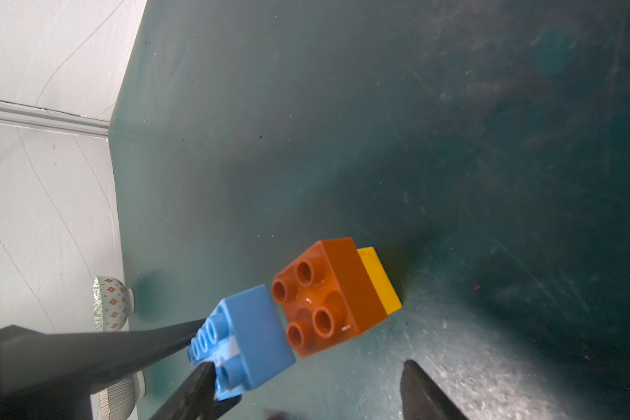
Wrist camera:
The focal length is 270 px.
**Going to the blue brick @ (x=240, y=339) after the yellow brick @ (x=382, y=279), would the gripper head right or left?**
Left.

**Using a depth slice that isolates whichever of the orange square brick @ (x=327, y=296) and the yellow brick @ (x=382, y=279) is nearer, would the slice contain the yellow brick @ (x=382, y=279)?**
No.

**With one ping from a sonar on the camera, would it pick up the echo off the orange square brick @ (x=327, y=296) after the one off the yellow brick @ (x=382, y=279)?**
No.

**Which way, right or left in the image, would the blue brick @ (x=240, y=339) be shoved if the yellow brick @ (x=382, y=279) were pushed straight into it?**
Left.

